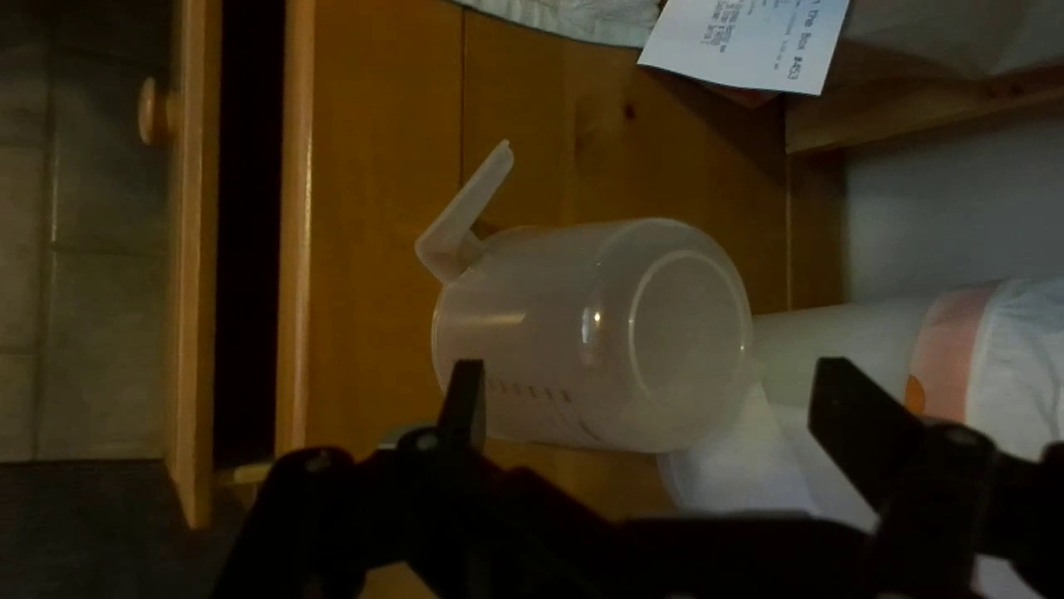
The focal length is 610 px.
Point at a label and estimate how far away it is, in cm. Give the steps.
Pixel: (755, 44)
Endpoints: (653, 31), (835, 47)
Apparent span = sqrt((835 - 653)^2 + (47 - 31)^2) = 183 px
Actual span: about 12.1 cm
Depth = focal length * actual span / apparent span = 610 * 12.1 / 183 = 40.3 cm
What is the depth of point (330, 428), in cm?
29.6
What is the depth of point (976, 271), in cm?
49.1
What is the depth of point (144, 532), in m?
0.946
